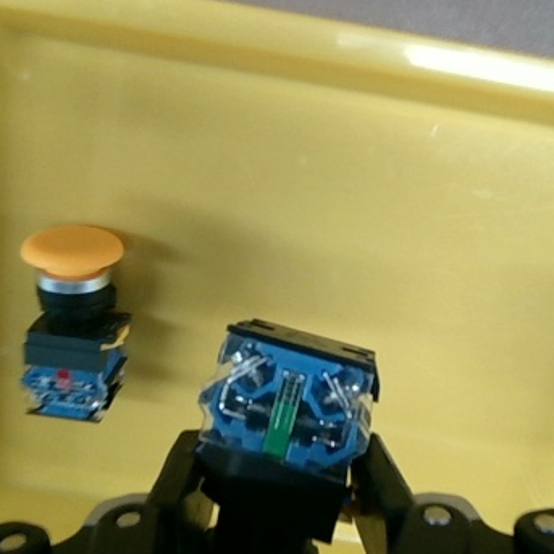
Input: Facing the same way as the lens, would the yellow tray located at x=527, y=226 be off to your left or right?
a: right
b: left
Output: a
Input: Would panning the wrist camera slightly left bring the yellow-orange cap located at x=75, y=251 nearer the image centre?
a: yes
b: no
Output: a
